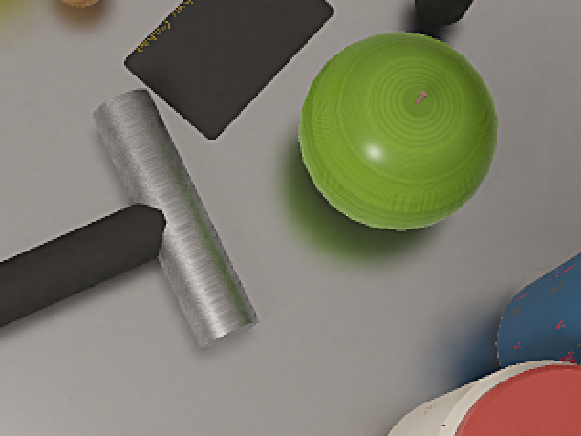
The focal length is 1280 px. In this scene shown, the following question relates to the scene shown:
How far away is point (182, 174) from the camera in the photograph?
0.536 m

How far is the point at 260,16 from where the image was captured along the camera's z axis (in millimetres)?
580

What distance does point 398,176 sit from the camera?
0.500 metres

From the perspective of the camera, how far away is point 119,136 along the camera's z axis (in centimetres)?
53.5
